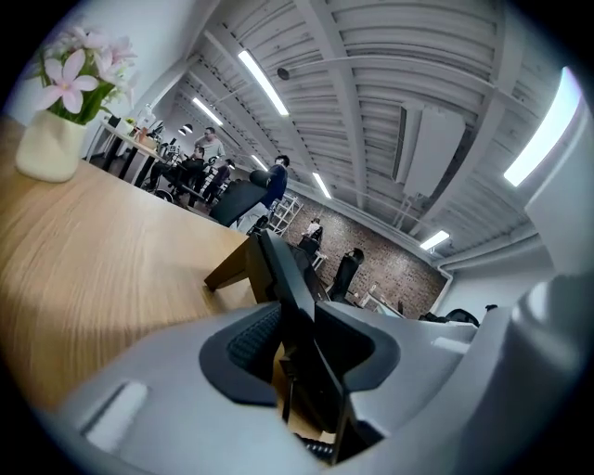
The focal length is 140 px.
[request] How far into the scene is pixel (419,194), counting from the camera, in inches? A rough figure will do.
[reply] 79 in
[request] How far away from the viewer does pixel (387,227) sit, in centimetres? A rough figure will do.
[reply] 376 cm
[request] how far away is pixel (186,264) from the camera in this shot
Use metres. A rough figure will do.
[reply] 0.17 m
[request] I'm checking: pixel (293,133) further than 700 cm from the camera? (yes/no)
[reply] no
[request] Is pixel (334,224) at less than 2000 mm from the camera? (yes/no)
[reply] no
